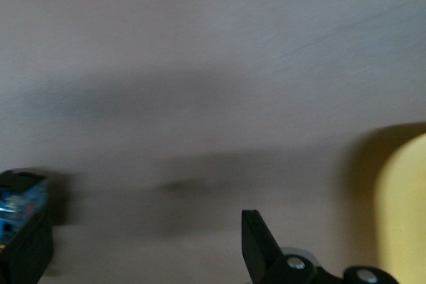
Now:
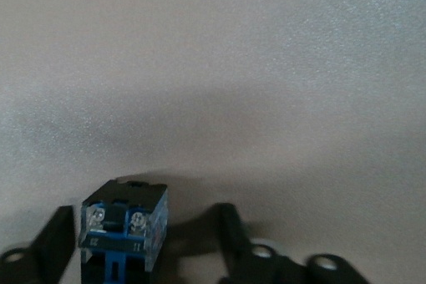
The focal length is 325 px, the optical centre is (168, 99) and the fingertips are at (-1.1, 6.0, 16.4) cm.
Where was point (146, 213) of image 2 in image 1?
[17, 196]
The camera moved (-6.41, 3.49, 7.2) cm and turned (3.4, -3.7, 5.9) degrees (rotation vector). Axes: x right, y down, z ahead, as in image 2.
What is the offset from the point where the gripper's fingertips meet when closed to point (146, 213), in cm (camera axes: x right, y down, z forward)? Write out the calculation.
Match in image 1: (17, 196)
Lens distortion: small
With the camera's turn undone = (17, 196) rotated by (-3.4, 3.7, -5.9) degrees = (51, 228)
Shift in x = 51 - 146 = -95 px
Pixels from centre = 51 - 168 = -117 px
Depth = (focal length * move right - pixels from centre * move ahead) / shift = (325 * (-6.41) - (-117) * 7.2) / (-95) = (-2083.25 - (-842.4)) / (-95) = -1240.85 / (-95) = 13.1 cm
Right of the camera = (x - centre x) * depth / focal length = (146 - 168) * 13.1 / 325 = -0.9 cm
Down from the camera = (y - centre y) * depth / focal length = (213 - 99) * 13.1 / 325 = 4.6 cm
Offset = (right, down, depth) - fingertips = (-0.9, 4.6, 13.1) - (-1.1, 6.0, 16.4) = (0.2, -1.4, -3.3) cm
Between the fingers? maybe
